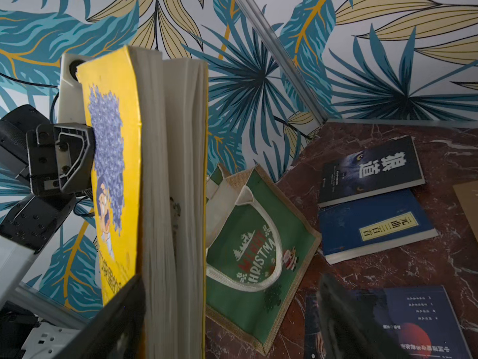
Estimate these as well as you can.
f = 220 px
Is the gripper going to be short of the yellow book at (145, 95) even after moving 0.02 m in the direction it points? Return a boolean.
True
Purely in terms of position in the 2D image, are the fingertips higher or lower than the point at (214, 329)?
Higher.
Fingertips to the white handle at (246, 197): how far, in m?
Around 0.310 m.
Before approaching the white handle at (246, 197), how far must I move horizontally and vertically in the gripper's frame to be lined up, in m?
Right 0.029 m, down 0.152 m.
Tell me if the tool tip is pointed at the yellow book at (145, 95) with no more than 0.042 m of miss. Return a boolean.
False
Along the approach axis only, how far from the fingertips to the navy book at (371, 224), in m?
Around 0.274 m.
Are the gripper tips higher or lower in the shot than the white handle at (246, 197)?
Lower.
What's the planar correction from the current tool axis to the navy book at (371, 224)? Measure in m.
Right 0.277 m, down 0.216 m.
